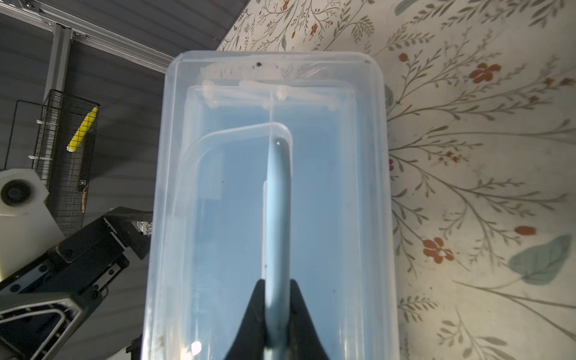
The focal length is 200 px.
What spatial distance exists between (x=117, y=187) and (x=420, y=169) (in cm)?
79.4

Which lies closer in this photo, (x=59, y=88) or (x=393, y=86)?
(x=393, y=86)

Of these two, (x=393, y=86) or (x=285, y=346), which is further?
(x=393, y=86)

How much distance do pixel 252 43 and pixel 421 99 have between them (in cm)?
37.6

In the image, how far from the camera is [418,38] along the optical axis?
0.590ft

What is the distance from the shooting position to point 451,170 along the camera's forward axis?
15.4 centimetres

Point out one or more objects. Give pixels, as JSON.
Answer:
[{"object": "light blue arched handle", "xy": [279, 202]}]

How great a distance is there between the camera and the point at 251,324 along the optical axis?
0.066 m

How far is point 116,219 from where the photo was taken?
0.756 feet

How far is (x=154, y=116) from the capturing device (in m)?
0.723

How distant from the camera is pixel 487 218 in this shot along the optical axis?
0.449ft

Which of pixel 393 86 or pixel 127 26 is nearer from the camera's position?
pixel 393 86

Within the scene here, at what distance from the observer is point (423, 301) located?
0.160 metres

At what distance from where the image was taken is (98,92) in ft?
2.067

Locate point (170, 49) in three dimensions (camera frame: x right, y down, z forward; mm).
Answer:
(-370, -408, 701)

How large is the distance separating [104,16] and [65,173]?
1.414 ft

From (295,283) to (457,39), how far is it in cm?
20.8

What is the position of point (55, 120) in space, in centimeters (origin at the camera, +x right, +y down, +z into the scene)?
(-59.9, -13.9, 54.2)
